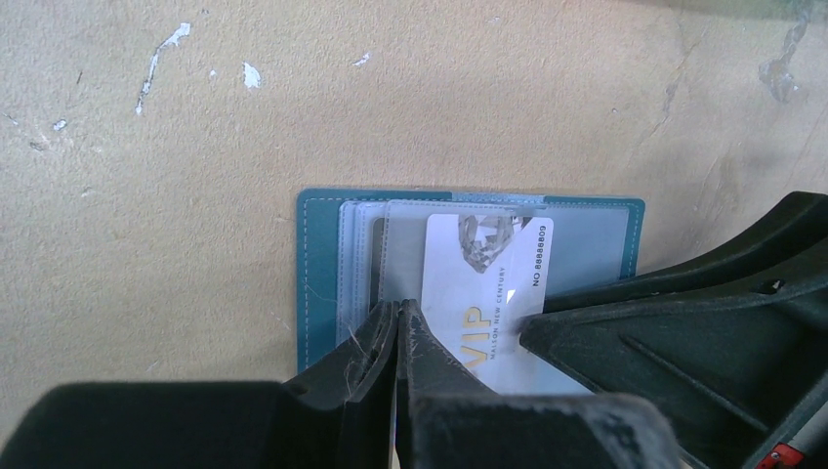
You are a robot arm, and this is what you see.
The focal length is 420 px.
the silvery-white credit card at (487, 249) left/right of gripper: right
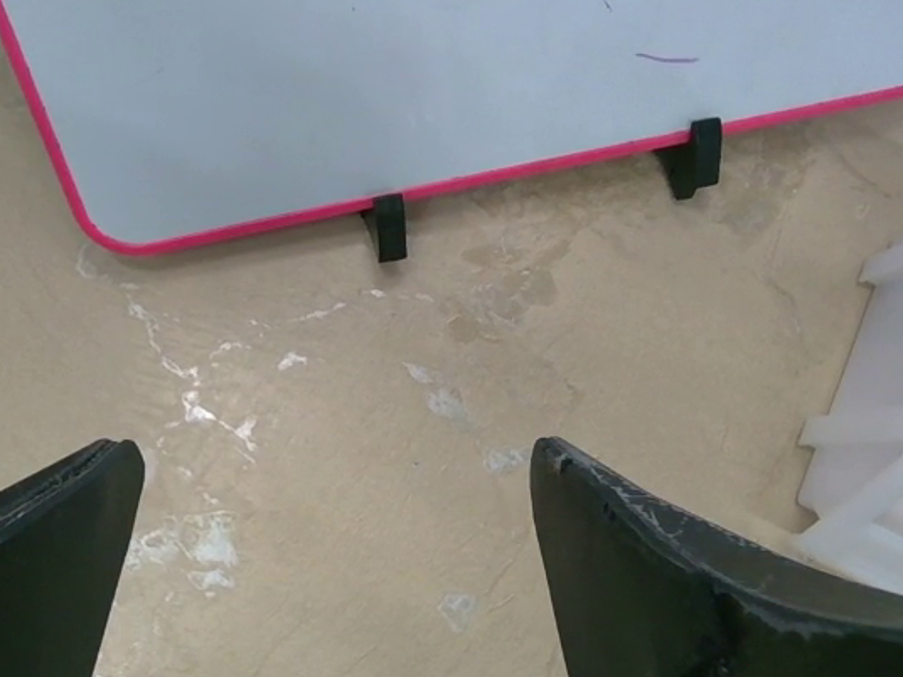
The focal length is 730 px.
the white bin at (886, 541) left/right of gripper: right
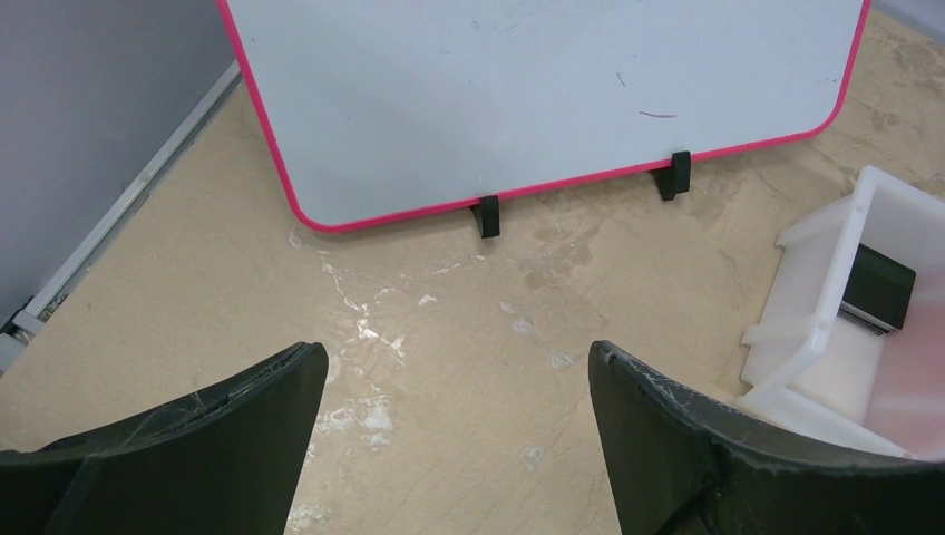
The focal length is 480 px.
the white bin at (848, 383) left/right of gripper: right
